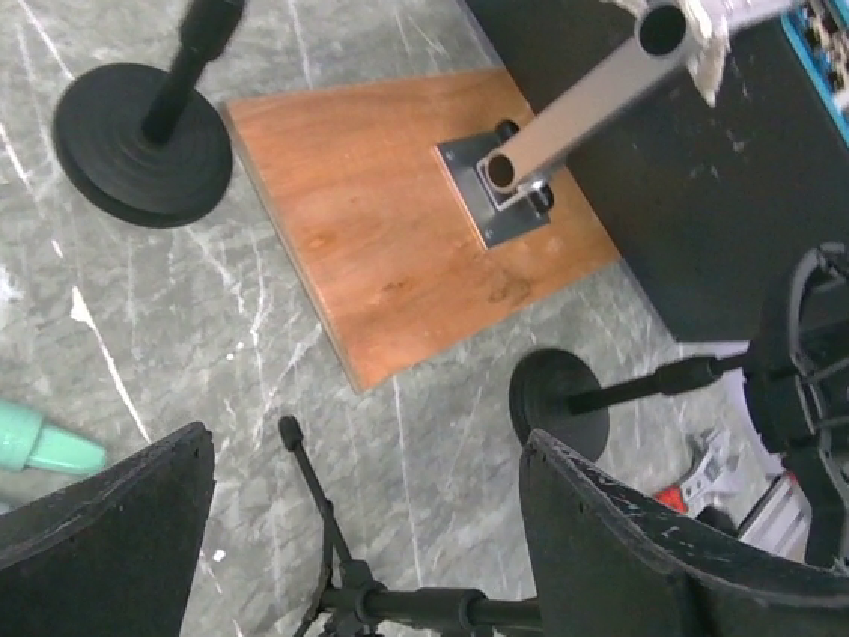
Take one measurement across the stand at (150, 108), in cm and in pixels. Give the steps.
Actual size: about 9.5 cm
Endpoints: (59, 102), (217, 113)
Size in the image = sqrt((217 - 59)^2 + (113 - 102)^2) = 158 px
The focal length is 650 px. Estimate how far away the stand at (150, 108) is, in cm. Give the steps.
Distance from the camera = focal length * actual size / size in the image = 650 * 9.5 / 158 = 39.1 cm
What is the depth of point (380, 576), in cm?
43.4
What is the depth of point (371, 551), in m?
0.435
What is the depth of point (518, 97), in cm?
63.5
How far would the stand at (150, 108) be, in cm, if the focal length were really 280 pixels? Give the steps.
Distance from the camera = focal length * actual size / size in the image = 280 * 9.5 / 158 = 16.8 cm
